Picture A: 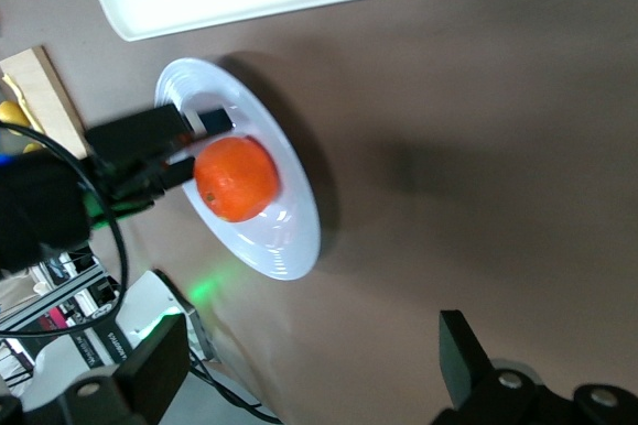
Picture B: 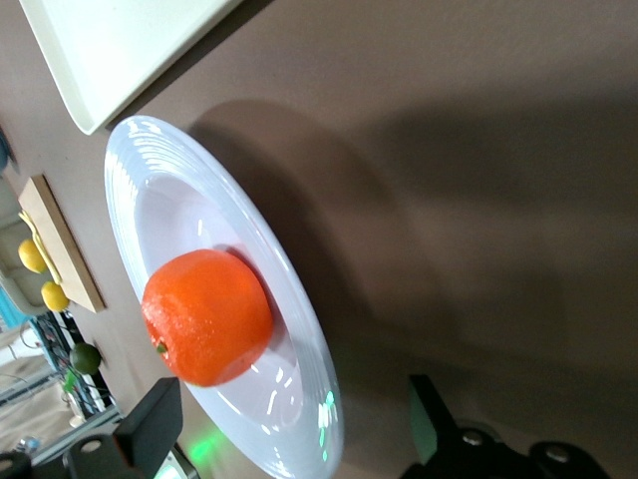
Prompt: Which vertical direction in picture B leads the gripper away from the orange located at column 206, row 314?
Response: down

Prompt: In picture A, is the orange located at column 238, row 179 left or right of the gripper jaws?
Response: left

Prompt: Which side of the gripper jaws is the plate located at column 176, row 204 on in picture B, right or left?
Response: left

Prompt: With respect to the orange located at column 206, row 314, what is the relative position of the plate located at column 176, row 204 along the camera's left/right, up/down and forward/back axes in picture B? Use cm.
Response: 3 cm to the left, 6 cm up, 4 cm forward

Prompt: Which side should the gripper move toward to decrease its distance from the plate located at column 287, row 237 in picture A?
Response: left

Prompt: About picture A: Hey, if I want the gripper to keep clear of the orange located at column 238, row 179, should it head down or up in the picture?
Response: down

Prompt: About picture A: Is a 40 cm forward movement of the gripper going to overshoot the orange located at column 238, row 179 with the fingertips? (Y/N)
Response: Y

